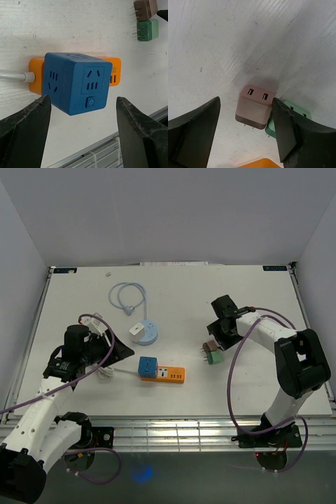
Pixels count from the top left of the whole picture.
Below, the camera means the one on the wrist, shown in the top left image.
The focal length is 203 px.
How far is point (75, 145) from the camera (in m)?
0.35
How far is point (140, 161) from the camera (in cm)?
7.3
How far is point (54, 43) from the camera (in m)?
0.29
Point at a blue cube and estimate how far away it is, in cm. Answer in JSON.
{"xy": [77, 82], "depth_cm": 21.2}
